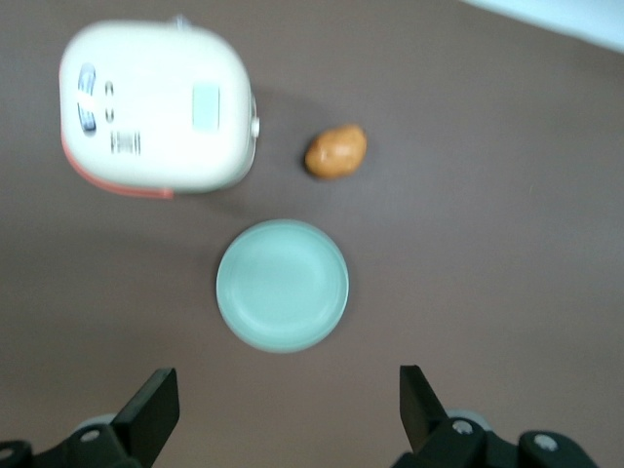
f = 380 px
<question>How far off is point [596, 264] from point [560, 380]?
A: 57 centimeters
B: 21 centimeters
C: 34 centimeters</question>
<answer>B</answer>
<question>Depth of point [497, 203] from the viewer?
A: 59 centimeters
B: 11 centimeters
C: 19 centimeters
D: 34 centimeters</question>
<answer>A</answer>
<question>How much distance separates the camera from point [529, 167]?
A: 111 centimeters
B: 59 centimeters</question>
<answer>B</answer>
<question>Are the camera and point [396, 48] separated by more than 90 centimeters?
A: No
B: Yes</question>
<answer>A</answer>
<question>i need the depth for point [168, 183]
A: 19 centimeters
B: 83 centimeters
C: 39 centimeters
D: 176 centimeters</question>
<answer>C</answer>
